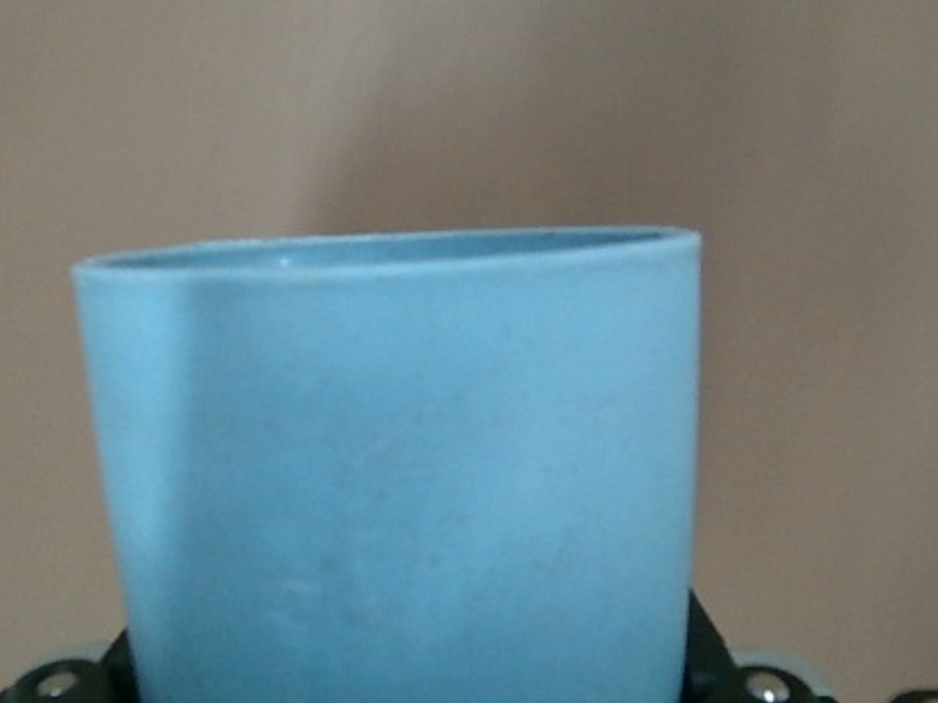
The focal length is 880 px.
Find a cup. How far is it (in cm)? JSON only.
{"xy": [398, 457], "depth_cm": 8.4}
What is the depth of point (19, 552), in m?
0.48
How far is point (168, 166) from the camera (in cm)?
52.1
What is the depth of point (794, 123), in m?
0.56
